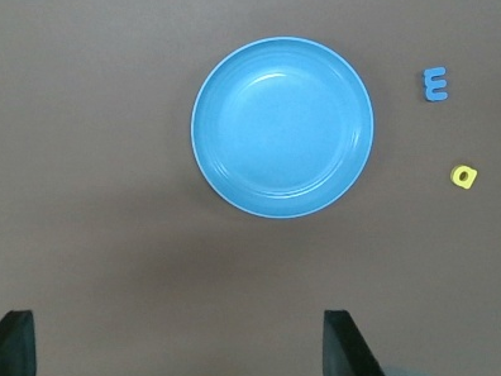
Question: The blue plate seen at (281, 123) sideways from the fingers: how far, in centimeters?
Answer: Right 8.7 cm.

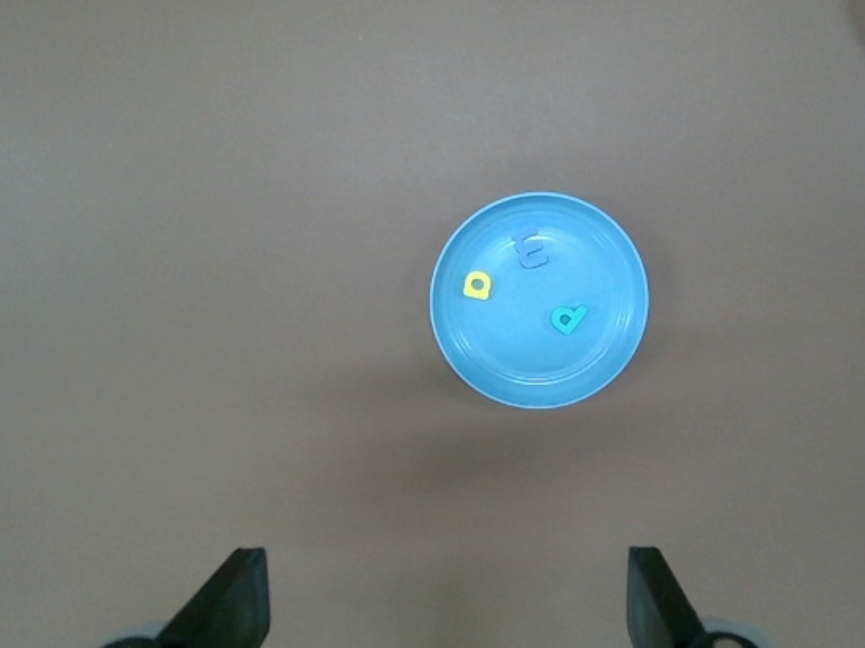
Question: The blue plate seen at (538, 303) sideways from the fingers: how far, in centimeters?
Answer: Right 5.6 cm.

